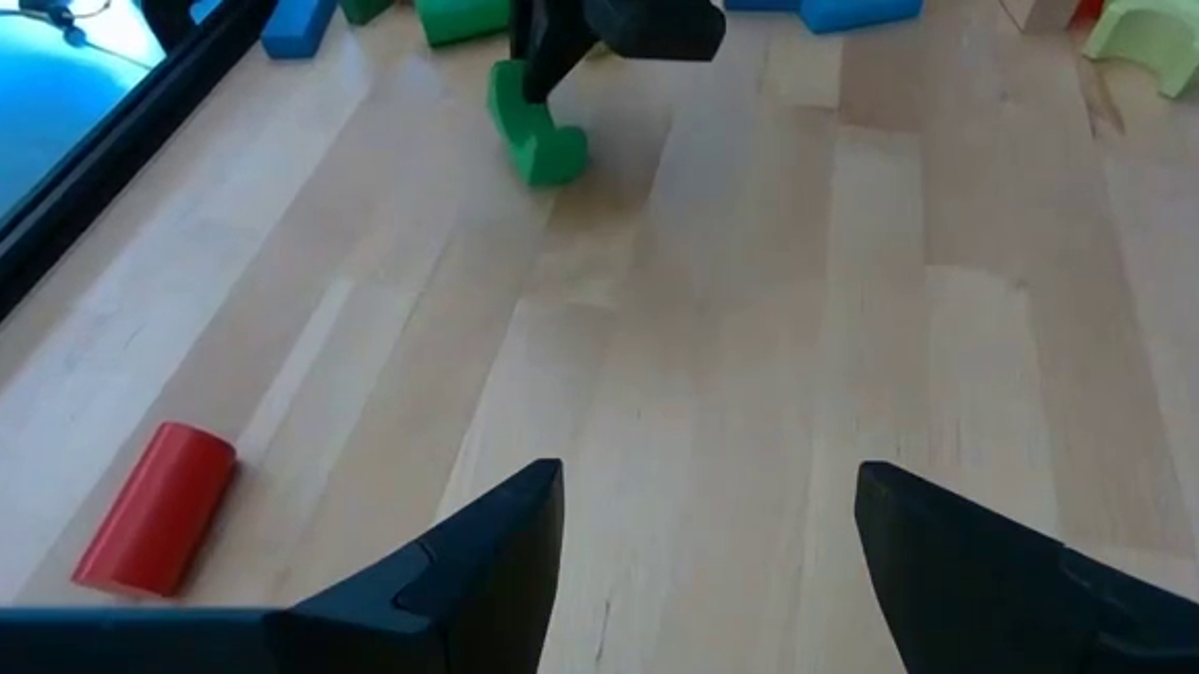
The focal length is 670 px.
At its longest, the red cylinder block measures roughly 60mm.
